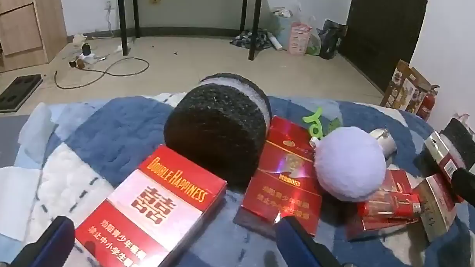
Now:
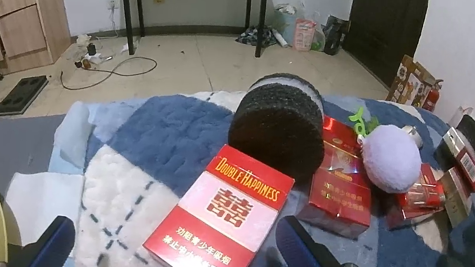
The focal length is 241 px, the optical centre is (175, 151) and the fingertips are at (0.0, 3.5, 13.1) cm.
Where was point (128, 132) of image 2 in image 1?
[85, 131]
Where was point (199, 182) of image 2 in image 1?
[129, 179]
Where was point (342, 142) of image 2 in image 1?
[294, 145]
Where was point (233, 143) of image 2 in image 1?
[168, 143]
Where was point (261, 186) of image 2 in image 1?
[189, 186]
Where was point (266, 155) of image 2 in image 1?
[200, 155]
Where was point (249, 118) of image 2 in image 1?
[179, 118]
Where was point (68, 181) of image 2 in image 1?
[28, 175]
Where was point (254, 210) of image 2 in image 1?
[177, 209]
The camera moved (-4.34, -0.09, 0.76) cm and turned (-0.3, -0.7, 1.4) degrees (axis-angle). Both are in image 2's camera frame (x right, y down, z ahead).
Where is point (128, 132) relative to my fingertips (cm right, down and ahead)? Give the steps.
Same point in image 1: (85, 131)
Lens distortion: too large to triangulate
Depth by eye ≈ 21.4 cm
Right of the camera = (x - centre x) × depth / focal length = (128 - 175) × 21.4 / 241 = -4.2 cm
Down from the camera = (y - centre y) × depth / focal length = (132 - 151) × 21.4 / 241 = -1.7 cm
From the fingertips = (right, down, depth) - fingertips = (-4.2, -1.7, 21.4) - (0.0, 3.5, 13.1) = (-4.2, -5.2, 8.3) cm
If I closed now, would that point be between the fingertips? no
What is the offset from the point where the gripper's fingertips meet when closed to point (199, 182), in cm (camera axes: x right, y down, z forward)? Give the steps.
Same point in image 1: (129, 179)
Lens distortion: small
Without the rotation = (129, 179) rotated by (0.3, 0.7, -1.4) degrees = (133, 179)
Disparity in x = 133 - 199 = -66 px
Pixels from centre = 133 - 175 = -42 px
Depth = (focal length × move right - pixels from centre × move ahead) / disparity = (241 × (-4.34) - (-42) × 0.76) / (-66) = (-1045.94 - (-31.92)) / (-66) = -1014.02 / (-66) = 15.4 cm
Right of the camera = (x - centre x) × depth / focal length = (199 - 175) × 15.4 / 241 = 1.5 cm
Down from the camera = (y - centre y) × depth / focal length = (182 - 151) × 15.4 / 241 = 2.0 cm
From the fingertips = (right, down, depth) - fingertips = (1.5, 2.0, 15.4) - (0.0, 3.5, 13.1) = (1.5, -1.5, 2.3) cm
If I closed now, would that point be between the fingertips? no
